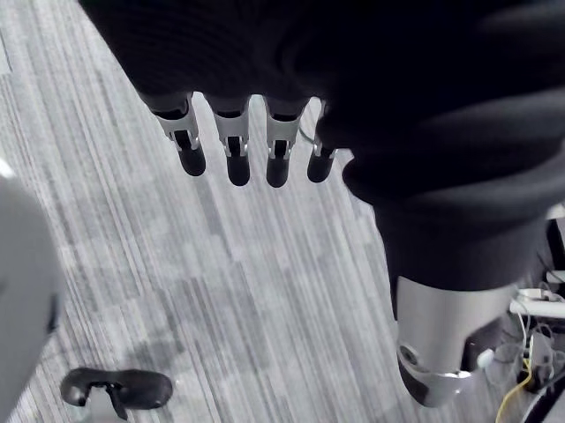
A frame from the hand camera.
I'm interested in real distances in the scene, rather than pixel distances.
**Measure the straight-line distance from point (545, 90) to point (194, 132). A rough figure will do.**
About 0.14 m.

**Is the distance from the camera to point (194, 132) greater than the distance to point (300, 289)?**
No.

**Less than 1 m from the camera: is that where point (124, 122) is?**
Yes.

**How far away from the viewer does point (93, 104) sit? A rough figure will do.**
About 0.53 m.

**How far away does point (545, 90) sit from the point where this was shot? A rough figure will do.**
About 0.05 m.

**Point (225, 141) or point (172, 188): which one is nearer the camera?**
Point (225, 141).

